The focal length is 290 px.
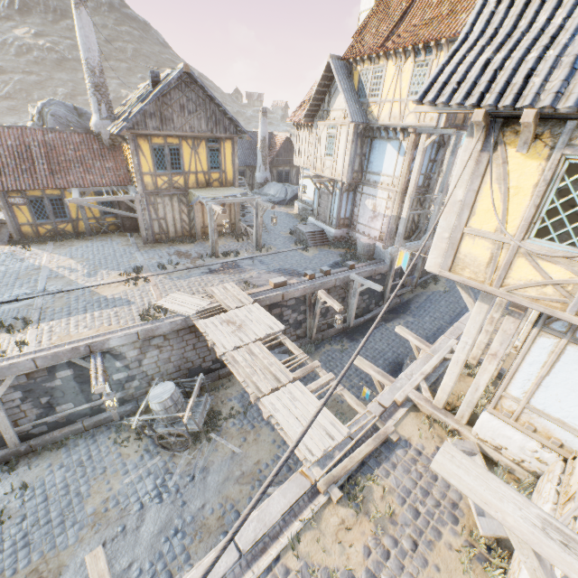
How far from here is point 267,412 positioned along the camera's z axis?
289 inches

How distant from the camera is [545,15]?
4410 millimetres

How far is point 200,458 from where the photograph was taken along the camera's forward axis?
31.8ft

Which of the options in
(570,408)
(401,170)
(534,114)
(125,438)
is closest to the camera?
(534,114)

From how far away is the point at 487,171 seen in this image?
16.4ft

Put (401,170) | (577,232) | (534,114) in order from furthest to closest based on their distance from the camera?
(401,170)
(577,232)
(534,114)

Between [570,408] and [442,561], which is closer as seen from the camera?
[442,561]

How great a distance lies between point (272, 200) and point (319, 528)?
86.5ft

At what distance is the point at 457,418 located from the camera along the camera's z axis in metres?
7.38

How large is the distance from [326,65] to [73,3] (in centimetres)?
1354

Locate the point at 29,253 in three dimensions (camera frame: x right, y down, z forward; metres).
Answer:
(-13.78, -1.89, 15.34)

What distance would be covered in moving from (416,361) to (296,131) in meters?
20.0

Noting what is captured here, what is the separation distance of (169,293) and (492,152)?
11.9 m

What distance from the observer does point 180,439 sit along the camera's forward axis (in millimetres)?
9539

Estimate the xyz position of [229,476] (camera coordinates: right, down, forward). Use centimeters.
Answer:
(-189, 600, 925)

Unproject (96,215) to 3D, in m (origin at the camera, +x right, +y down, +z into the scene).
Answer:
(-11.94, -4.56, 17.89)

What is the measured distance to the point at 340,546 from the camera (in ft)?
17.1

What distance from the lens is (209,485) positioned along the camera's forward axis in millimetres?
8984

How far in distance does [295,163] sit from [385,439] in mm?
21553

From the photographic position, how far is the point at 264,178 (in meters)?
29.8

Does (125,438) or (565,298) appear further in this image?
(125,438)

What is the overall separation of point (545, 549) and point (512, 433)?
503 centimetres
